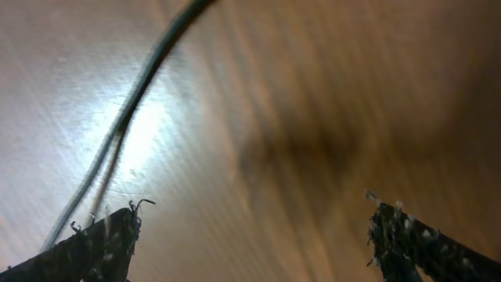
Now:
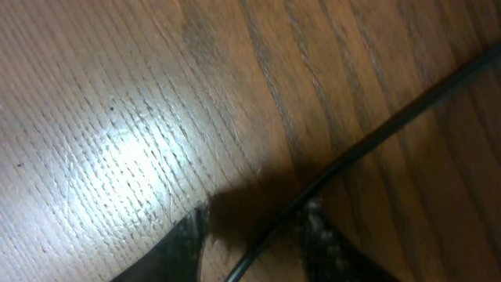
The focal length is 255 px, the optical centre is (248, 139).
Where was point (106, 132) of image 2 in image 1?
out of view
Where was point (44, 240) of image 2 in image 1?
out of view
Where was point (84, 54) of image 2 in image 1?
out of view
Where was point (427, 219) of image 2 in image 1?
[253, 55]
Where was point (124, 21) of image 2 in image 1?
out of view
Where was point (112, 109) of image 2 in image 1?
out of view
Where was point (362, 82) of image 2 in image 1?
out of view
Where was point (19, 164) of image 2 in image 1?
out of view
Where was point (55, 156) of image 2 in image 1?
out of view
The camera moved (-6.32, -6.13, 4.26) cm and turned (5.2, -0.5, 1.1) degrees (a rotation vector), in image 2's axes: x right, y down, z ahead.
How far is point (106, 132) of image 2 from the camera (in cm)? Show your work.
Same point in image 1: out of view, so can't triangulate
Depth ≈ 10.3 cm
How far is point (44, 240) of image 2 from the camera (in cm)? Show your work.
Same point in image 1: out of view, so can't triangulate
Depth ≈ 11.5 cm
